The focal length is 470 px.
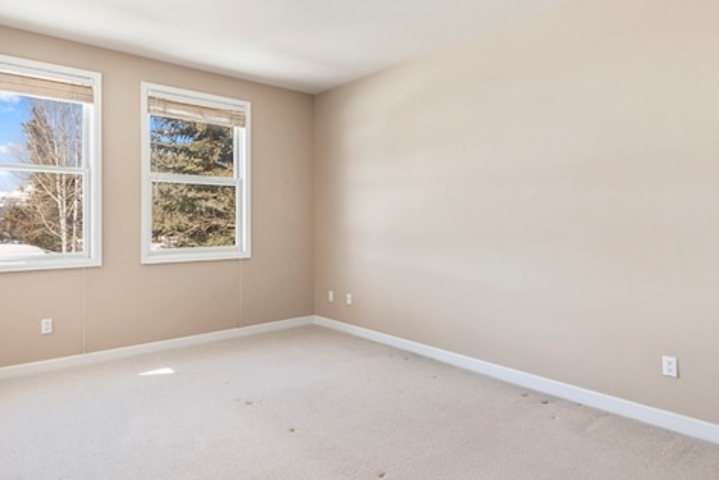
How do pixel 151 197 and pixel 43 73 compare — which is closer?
pixel 43 73

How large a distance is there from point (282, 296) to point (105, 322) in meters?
1.80

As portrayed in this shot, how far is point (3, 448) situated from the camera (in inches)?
89.8

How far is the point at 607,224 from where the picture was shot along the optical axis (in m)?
3.04

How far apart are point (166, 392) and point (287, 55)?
2.86 meters

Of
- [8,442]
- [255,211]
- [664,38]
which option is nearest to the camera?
[8,442]

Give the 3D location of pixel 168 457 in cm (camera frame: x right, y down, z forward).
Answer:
(-95, 108, 225)

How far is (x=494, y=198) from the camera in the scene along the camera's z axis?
364 cm

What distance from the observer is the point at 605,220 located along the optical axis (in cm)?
304

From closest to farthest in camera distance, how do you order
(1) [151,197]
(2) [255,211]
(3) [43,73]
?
(3) [43,73], (1) [151,197], (2) [255,211]

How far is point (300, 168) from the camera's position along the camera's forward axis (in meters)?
5.16

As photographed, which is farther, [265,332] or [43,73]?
[265,332]

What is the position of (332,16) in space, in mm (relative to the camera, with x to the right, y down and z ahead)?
(-195, -1557, 3234)

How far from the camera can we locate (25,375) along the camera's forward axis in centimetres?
335

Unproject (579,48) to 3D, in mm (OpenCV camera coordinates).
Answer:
(1409, -1243, 3134)

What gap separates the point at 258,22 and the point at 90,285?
248 cm

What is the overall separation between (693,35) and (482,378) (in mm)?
2501

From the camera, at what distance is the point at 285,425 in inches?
105

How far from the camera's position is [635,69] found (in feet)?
9.48

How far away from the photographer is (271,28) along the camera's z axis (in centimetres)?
341

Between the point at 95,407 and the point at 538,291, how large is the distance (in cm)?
304

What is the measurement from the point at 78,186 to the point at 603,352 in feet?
13.3

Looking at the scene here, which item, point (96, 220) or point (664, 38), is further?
point (96, 220)
